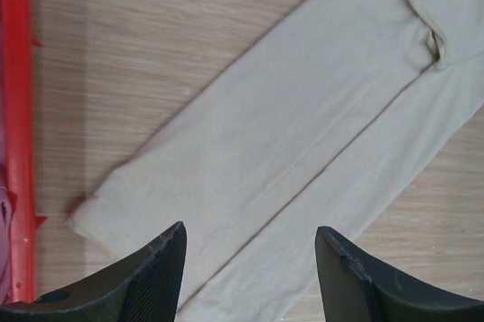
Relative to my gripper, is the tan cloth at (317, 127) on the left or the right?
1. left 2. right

2

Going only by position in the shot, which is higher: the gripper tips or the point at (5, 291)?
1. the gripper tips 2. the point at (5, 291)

1

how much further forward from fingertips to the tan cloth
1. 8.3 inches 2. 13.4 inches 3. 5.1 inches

1

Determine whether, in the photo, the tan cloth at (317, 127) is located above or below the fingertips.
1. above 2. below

1

